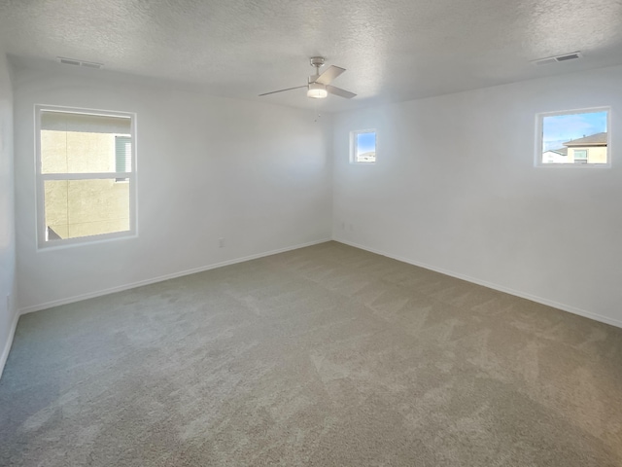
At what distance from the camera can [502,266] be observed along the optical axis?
4070 millimetres

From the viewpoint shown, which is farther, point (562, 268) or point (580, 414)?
point (562, 268)

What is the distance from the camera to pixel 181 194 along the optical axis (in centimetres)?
446

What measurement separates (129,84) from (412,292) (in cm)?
417

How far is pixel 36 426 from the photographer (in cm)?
192

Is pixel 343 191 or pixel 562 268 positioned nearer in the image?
pixel 562 268

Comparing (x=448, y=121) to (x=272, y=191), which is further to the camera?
(x=272, y=191)

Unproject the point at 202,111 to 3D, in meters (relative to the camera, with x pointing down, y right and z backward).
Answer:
(-1.67, -1.49, -4.50)

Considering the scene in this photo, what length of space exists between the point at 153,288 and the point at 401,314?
301cm

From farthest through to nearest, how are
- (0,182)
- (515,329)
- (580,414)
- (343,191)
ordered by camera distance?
(343,191), (515,329), (0,182), (580,414)

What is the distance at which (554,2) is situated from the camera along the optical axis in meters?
1.96

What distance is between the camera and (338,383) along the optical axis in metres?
2.33

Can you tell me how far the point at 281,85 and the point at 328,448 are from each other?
3652 mm

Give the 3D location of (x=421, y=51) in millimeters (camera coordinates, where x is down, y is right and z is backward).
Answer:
(-1540, 932, -2771)

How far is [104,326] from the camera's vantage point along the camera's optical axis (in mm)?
3145

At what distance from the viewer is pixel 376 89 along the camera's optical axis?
421 centimetres

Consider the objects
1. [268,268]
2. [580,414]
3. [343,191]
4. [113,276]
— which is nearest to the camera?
[580,414]

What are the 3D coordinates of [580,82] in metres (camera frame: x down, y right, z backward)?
(-1.51, 2.69, -3.28)

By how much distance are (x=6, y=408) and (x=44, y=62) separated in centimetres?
293

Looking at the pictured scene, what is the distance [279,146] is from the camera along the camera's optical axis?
5484 mm

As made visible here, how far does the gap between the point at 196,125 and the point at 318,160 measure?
7.73ft

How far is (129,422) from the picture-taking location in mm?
1958

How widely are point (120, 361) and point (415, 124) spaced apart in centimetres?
464
